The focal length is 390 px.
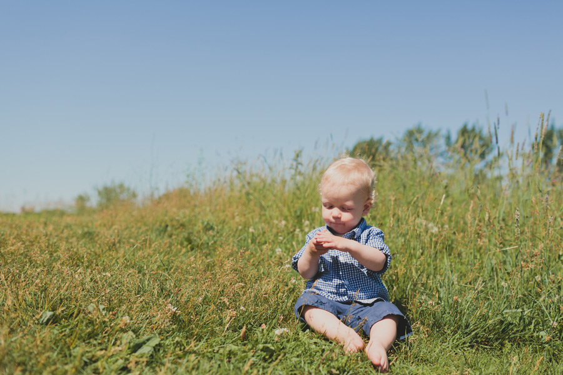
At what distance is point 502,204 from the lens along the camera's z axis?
4117 millimetres

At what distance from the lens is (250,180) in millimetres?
6062

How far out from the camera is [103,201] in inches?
380

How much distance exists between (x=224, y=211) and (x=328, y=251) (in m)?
2.91

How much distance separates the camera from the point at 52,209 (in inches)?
428

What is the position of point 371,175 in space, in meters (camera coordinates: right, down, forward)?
(0.61, -0.08, 2.68)

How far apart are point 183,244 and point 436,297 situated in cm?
246

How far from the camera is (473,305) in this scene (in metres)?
2.76

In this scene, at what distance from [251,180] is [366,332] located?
12.6ft

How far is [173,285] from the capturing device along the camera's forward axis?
8.15 feet

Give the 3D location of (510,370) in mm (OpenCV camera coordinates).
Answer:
(1298, 1040, 2229)

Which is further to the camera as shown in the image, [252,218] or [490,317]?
[252,218]

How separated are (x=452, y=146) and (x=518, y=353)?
331cm

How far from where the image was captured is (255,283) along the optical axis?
2.80 metres

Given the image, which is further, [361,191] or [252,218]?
[252,218]

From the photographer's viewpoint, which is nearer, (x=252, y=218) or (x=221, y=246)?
(x=221, y=246)

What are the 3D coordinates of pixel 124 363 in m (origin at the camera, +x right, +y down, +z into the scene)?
(-0.69, 0.77, 1.72)

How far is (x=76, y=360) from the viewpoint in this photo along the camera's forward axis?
63.7 inches

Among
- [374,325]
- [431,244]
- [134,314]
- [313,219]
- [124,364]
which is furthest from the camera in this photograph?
[313,219]

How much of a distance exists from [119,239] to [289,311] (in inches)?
86.0

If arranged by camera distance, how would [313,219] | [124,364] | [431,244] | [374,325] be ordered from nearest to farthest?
[124,364]
[374,325]
[431,244]
[313,219]

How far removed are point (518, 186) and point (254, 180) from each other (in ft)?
11.5

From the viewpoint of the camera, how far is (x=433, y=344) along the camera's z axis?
2.53m
